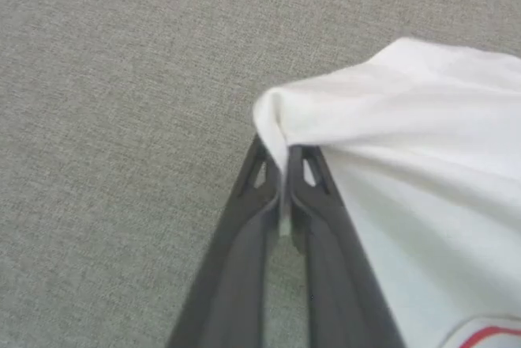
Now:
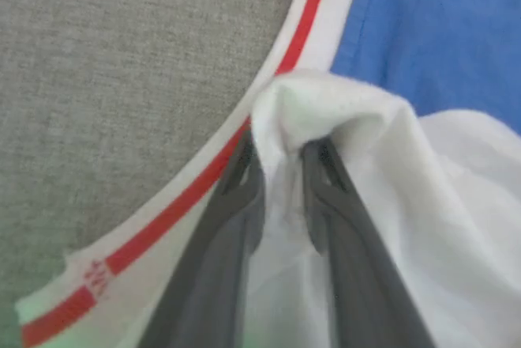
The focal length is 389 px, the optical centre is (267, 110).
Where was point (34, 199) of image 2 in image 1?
[380, 1]
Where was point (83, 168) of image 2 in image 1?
out of view
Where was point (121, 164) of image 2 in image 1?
out of view
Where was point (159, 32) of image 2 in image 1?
out of view
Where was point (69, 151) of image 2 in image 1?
out of view
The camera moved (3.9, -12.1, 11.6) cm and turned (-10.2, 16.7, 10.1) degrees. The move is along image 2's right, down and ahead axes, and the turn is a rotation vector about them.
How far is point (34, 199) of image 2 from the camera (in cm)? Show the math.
Match in image 1: (380, 1)
Lens distortion: small
With the camera's turn undone = (380, 1) rotated by (10.2, -16.7, -10.1) degrees = (240, -82)
Parallax in y = -82 − 199 = -281 px
Pixels from centre = -82 − 110 = -192 px
Depth = (focal length × move down − pixels from centre × move ahead) ÷ parallax = (389 × (-12.1) − (-192) × 11.6) ÷ (-281) = (-4706.9 − (-2227.2)) ÷ (-281) = -2479.7 ÷ (-281) = 8.8 cm
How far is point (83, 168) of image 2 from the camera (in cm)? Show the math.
Match in image 1: out of view, so can't triangulate
Depth ≈ 9.2 cm
